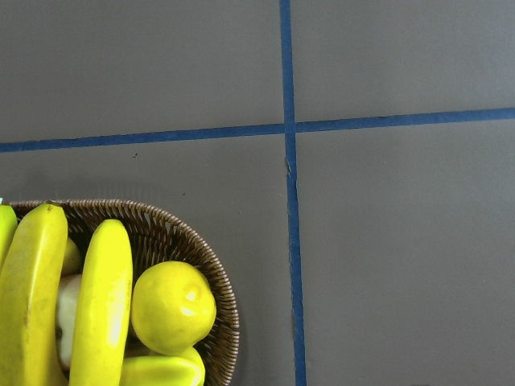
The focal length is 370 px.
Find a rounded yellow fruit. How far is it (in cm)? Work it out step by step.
Pixel: (174, 307)
Opposite edges: (154, 265), (188, 347)
Apparent size = sqrt((188 - 154)^2 + (347 - 265)^2) = 89 px
Physical size ≈ 7.3 cm
Depth = focal length * physical size / apparent size = 370 * 7.3 / 89 = 30.3 cm
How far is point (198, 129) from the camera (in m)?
0.376
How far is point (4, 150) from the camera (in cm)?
40.0
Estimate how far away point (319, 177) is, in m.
0.362
